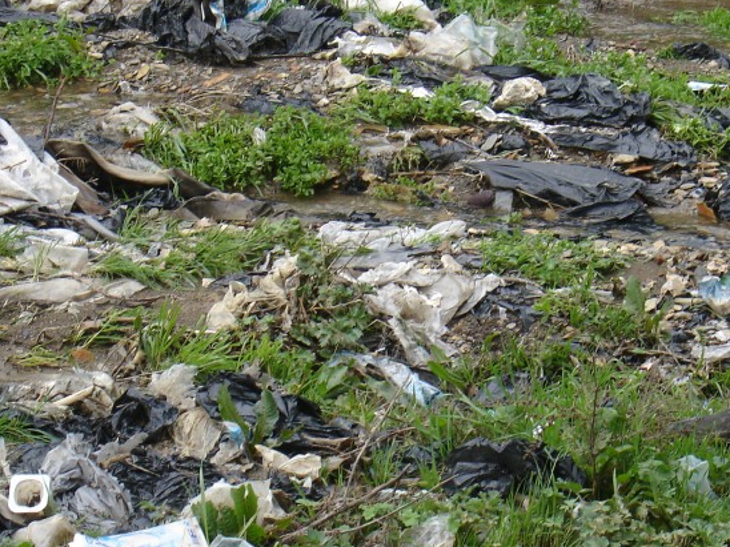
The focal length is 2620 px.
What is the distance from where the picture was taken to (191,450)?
836 cm

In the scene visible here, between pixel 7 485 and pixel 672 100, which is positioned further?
pixel 672 100

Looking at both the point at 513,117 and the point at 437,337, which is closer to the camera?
the point at 437,337

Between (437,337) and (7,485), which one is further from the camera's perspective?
(437,337)

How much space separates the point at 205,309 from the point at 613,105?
498cm

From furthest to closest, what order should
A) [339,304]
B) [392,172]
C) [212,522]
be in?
[392,172], [339,304], [212,522]

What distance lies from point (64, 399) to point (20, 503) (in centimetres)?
144

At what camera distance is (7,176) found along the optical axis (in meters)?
12.2

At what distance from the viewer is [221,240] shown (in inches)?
454

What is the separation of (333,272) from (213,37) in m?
6.86

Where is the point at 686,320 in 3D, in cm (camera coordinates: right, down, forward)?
(129, 19, 1052)

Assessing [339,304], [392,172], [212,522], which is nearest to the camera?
[212,522]

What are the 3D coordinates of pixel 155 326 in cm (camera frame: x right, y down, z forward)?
(-79, 20, 985)

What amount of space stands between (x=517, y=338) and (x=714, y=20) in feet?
31.0

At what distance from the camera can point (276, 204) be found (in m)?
13.2

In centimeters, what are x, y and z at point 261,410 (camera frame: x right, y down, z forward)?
(-33, 44, 842)

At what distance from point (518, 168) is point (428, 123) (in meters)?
1.30

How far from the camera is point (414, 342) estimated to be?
9.92m

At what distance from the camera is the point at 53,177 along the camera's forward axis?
12523 mm

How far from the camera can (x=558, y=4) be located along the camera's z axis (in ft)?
63.4

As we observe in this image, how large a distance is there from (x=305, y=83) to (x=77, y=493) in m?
8.60

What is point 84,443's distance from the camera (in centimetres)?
830

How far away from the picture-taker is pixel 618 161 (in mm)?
13923
